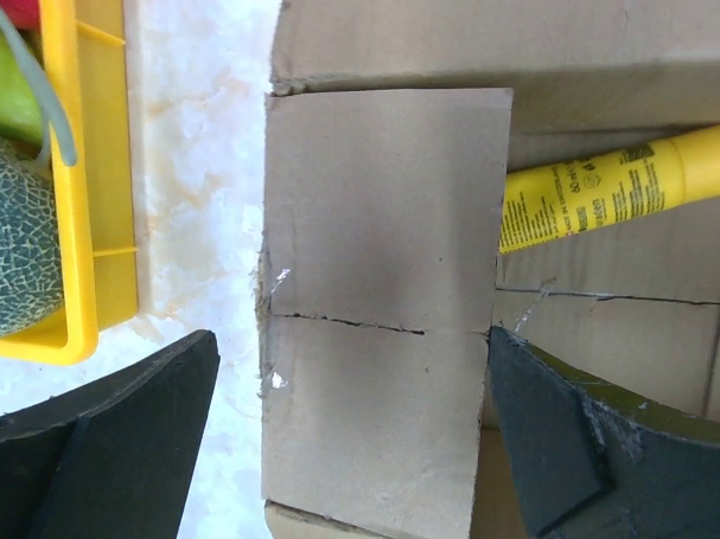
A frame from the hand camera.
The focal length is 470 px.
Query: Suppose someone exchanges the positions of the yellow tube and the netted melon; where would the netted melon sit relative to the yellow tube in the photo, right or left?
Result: Right.
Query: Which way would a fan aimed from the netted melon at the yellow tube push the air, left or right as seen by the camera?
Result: Right.
